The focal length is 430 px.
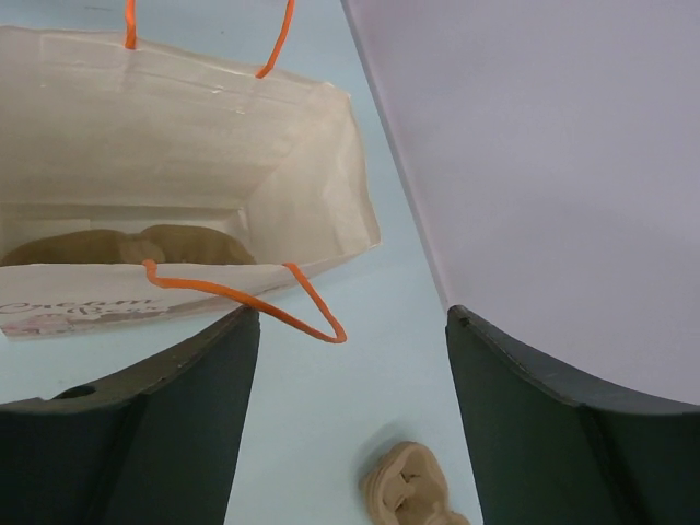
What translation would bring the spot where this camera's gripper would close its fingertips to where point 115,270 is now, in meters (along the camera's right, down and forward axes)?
(-0.107, -0.015, 0.041)

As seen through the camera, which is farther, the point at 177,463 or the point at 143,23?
the point at 143,23

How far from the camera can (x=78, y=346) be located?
39.5 centimetres

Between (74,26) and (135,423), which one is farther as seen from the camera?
(74,26)

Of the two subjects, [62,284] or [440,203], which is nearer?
[62,284]

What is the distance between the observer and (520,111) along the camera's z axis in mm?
570

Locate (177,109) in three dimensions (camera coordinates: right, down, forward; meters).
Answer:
(-0.123, -0.108, 0.294)

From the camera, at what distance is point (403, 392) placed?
61.1cm

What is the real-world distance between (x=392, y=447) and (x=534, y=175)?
416mm

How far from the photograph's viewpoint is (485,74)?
0.594 m

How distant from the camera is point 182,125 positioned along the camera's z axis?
0.311 metres

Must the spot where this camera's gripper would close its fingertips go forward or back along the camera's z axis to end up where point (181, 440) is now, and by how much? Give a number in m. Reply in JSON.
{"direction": "back", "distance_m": 0.066}

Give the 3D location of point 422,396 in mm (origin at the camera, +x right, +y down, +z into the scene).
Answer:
(100, 193, 632)

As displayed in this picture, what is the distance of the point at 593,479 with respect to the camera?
60mm

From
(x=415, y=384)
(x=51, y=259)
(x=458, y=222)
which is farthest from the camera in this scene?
(x=458, y=222)

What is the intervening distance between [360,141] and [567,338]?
1.485 ft

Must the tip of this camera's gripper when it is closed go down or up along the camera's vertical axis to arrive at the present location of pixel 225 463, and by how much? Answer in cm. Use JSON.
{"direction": "down", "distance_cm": 3.5}

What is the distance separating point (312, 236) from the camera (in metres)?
0.354

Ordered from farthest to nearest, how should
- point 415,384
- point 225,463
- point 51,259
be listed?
point 415,384, point 51,259, point 225,463

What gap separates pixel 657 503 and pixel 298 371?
19.39 inches

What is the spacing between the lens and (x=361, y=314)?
59.8 cm

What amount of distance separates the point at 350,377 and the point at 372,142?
0.367 m

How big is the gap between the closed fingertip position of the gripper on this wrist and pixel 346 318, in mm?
434

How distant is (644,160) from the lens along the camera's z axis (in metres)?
0.481

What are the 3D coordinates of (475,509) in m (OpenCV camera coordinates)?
(0.183, 0.371, 0.646)

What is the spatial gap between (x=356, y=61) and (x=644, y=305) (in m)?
0.555

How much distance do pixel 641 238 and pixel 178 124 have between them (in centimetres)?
50.8
